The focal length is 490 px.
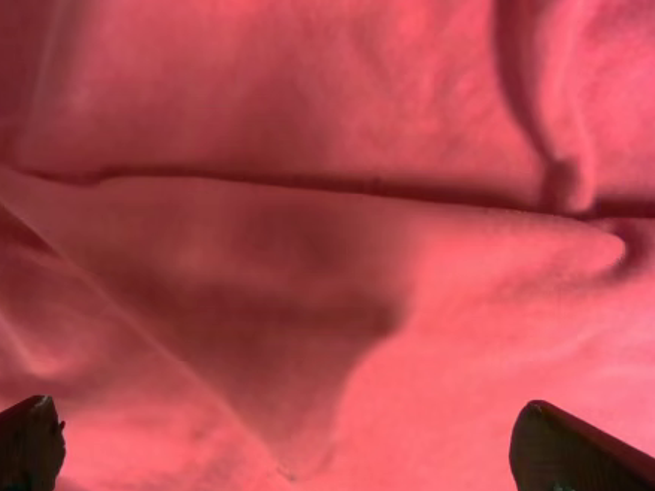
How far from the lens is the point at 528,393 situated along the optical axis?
0.15 m

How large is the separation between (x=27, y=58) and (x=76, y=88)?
2.0cm

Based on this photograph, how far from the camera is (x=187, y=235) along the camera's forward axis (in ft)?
0.49

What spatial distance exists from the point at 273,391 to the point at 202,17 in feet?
0.38

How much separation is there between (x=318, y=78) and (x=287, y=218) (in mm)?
42

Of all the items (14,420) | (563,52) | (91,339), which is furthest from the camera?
(91,339)

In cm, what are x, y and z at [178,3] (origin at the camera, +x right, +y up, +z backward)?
(-4.5, 7.2, -14.0)

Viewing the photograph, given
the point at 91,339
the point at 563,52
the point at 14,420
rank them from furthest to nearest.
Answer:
1. the point at 91,339
2. the point at 563,52
3. the point at 14,420

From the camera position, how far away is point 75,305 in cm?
15.5

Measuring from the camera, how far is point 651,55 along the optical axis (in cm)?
13.2

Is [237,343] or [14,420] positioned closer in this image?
[14,420]

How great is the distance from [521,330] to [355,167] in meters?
0.07

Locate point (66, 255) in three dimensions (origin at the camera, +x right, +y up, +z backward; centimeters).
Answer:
(-8.7, -0.3, -15.4)

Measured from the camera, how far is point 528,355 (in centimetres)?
14.5

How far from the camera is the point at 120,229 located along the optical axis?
15.1 centimetres

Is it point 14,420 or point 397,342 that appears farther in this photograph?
point 397,342

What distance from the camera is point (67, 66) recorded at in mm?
146

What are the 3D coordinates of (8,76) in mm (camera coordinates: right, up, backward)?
(-104, 55, -148)

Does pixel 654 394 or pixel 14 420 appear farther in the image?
pixel 654 394

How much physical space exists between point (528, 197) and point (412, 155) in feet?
0.11

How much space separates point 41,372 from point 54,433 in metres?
0.08

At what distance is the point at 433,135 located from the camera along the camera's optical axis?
13.9cm

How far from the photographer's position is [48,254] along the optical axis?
0.506ft
